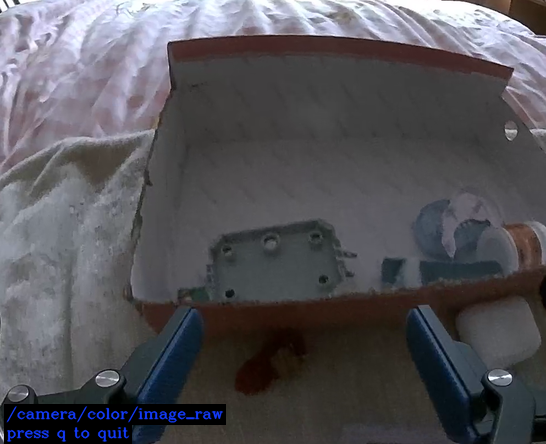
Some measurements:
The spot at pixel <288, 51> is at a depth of 21 cm.
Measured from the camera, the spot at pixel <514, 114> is 23 cm away.
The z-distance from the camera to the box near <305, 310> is 14 cm.
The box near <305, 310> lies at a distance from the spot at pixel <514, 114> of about 25 cm.
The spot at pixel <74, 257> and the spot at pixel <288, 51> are 20 cm apart.
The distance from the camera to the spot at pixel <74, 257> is 20 cm.
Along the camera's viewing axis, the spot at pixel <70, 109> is 32 cm out.
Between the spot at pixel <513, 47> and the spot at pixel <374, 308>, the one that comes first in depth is the spot at pixel <374, 308>.
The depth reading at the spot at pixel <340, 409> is 15 cm.
